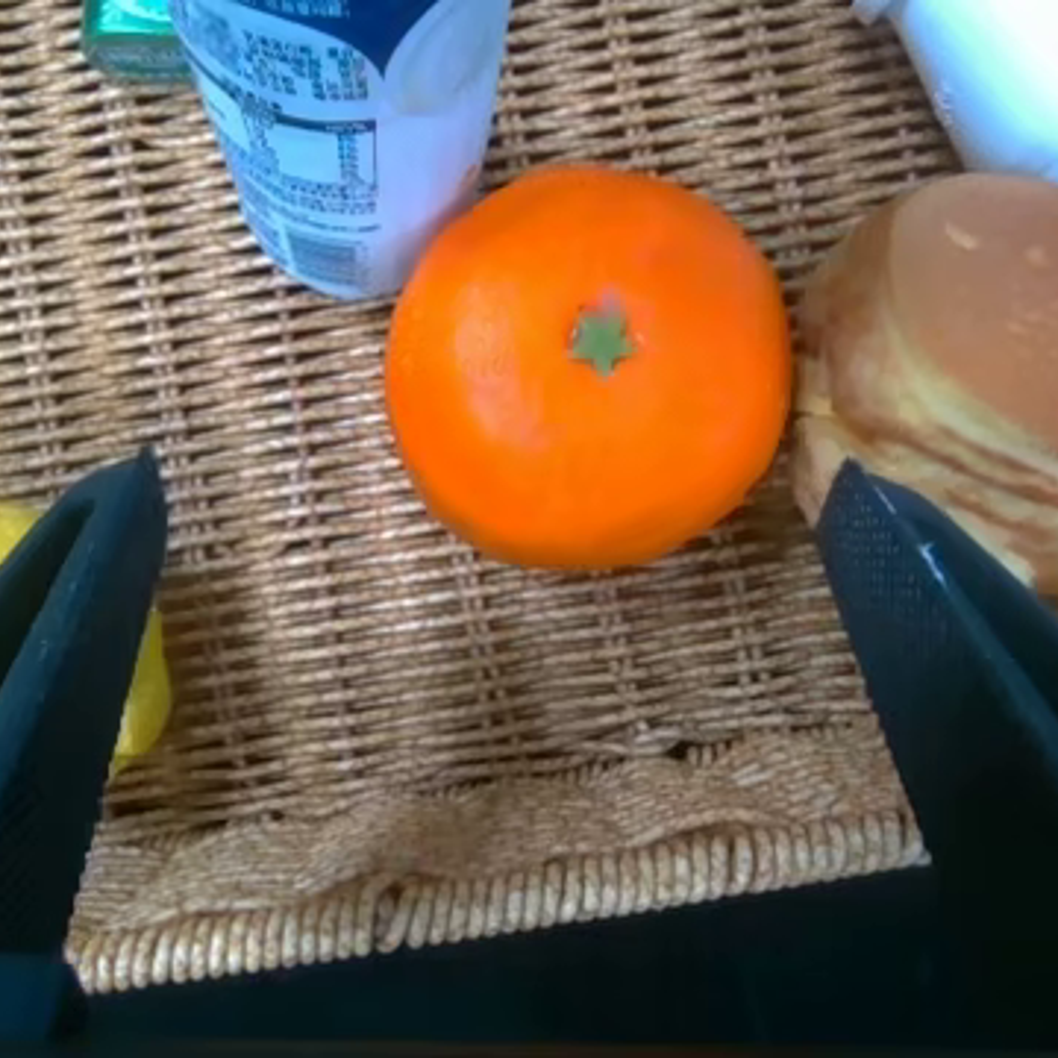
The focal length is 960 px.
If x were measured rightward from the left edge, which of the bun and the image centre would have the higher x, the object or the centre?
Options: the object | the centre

the object

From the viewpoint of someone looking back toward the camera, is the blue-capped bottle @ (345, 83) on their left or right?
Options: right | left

right

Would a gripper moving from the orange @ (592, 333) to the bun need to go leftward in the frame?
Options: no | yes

no

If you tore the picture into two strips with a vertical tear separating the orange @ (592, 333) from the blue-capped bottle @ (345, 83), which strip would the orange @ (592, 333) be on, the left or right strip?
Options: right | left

right

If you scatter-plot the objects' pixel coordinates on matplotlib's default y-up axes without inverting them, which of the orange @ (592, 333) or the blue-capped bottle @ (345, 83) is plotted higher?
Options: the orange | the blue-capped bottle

the orange

